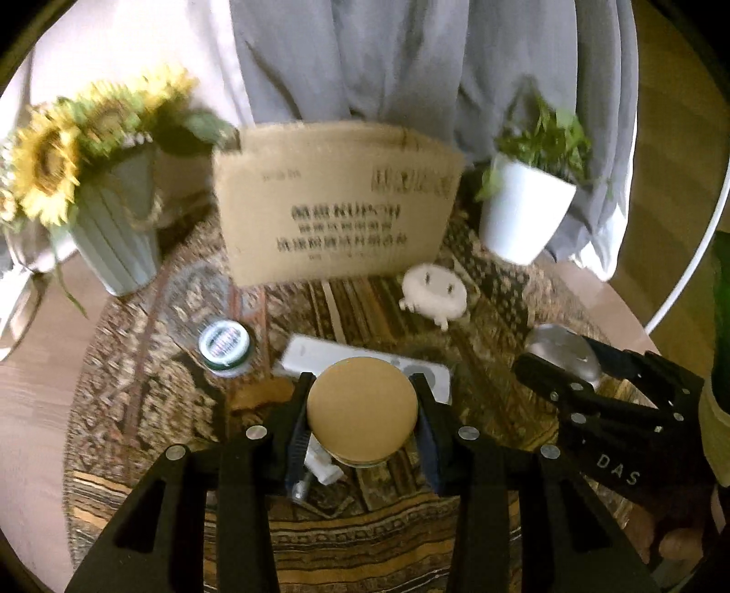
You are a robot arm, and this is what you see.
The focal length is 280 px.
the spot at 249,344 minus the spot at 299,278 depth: -2.8 in
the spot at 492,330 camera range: 11.1 in
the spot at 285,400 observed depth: 7.7 in
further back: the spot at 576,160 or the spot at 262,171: the spot at 576,160
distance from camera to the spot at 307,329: 10.2 in
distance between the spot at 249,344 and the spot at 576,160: 17.8 in
